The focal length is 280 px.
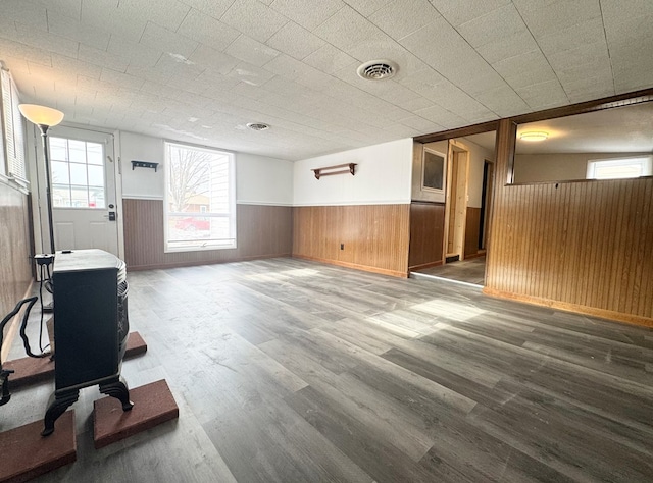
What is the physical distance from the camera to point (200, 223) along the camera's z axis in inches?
236

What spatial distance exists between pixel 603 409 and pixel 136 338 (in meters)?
3.13

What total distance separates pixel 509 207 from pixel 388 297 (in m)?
2.02

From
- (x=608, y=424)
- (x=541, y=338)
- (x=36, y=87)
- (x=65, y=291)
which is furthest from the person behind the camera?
(x=36, y=87)

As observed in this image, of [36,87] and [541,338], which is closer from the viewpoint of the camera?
[541,338]

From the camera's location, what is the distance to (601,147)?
5305 millimetres

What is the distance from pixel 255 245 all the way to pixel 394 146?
3.81m

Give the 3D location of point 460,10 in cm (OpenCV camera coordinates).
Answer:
(87, -150, 181)

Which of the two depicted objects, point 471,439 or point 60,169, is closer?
point 471,439

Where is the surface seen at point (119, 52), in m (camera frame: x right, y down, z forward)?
(-1.76, -1.61, 2.37)

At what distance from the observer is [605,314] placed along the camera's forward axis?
305 cm

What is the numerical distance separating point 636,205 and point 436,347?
8.95ft

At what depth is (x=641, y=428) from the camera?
143cm

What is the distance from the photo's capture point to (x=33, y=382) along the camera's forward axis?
1719 millimetres

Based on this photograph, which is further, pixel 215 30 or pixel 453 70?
pixel 453 70

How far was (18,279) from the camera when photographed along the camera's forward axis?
2672 mm

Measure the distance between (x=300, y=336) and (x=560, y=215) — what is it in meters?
3.38

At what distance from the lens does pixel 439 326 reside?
2.70 meters

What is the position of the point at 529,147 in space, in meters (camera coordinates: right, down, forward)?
(4.22, -1.97, 5.80)

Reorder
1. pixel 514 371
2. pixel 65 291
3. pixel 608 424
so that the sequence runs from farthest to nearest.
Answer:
pixel 514 371
pixel 608 424
pixel 65 291

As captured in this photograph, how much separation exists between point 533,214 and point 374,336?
2731mm

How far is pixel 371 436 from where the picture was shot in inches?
52.0

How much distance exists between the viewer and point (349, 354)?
2.11 metres
